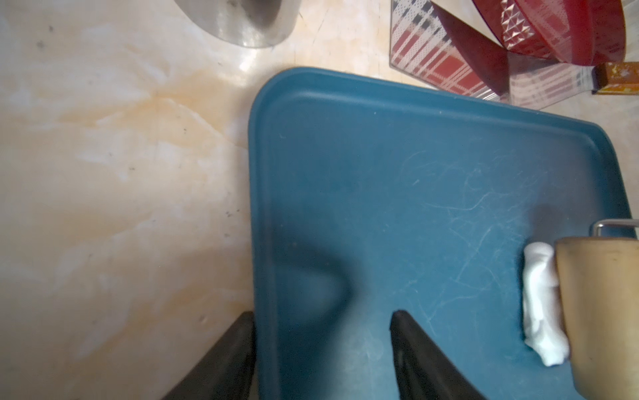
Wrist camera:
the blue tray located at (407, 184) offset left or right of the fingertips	Right by 52 millimetres
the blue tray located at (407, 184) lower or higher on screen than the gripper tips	Higher
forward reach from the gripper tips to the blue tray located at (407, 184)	65 millimetres
